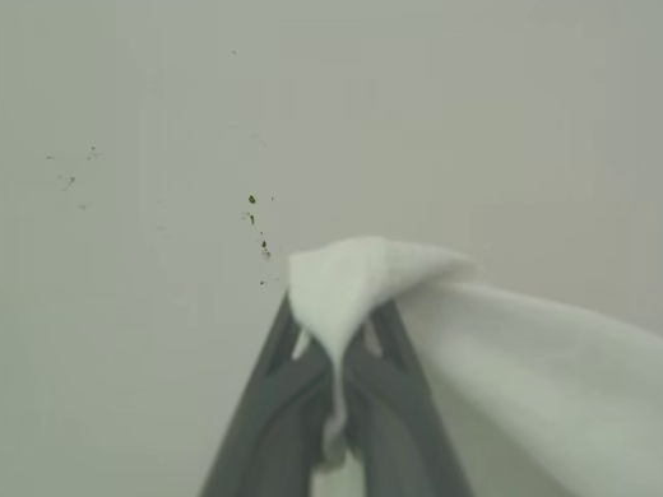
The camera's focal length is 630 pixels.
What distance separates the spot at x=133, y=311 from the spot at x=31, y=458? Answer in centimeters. about 8.7 cm
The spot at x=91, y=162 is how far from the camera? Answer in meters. about 0.384 m
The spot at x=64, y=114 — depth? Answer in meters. about 0.379 m
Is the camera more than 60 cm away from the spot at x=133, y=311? no
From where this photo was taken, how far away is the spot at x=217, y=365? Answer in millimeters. about 363 mm
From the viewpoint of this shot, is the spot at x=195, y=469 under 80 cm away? yes
